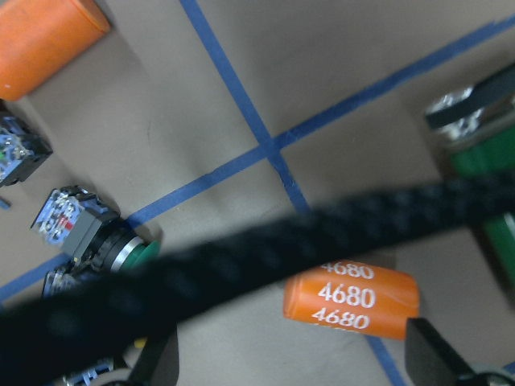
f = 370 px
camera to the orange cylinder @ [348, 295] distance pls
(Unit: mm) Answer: ~232 mm
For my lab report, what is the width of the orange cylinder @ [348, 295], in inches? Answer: ~1.7 in
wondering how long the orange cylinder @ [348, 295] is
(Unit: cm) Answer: ~8.3 cm
